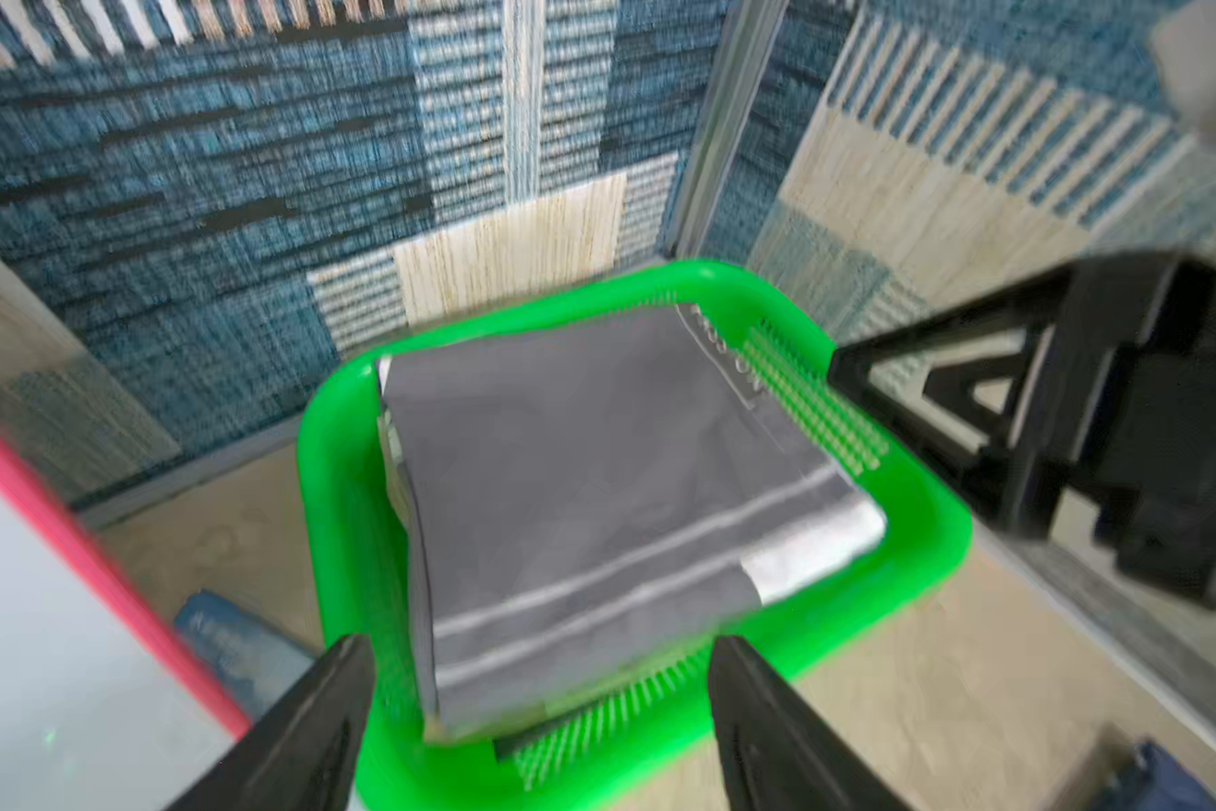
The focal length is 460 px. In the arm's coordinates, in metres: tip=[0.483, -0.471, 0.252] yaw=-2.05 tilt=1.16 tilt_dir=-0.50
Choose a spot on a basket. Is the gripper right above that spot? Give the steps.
Basket: pixel (573, 772)
Spot straight below the gripper: (526, 740)
Offset right in the picture ~ 0.021 m
Offset up in the picture ~ -0.013 m
Picture right, in the arm's axes = (cos(yaw), sin(yaw)) = (cos(-2.05), sin(-2.05)) = (-0.461, -0.887)
Picture up, in the arm's axes = (-sin(yaw), cos(yaw)) = (0.887, -0.461)
Move = offset right * picture right + offset up * picture up = 0.021 * (-0.461, -0.887) + (-0.013) * (0.887, -0.461) = (-0.021, -0.013) m
Goal = tip + move = (0.483, -0.471) + (-0.021, -0.013) = (0.462, -0.484) m
Length of the move = sqrt((-0.021)**2 + (-0.013)**2) = 0.025 m
Lined up (within 0.02 m)? 0.025 >= 0.02, so no
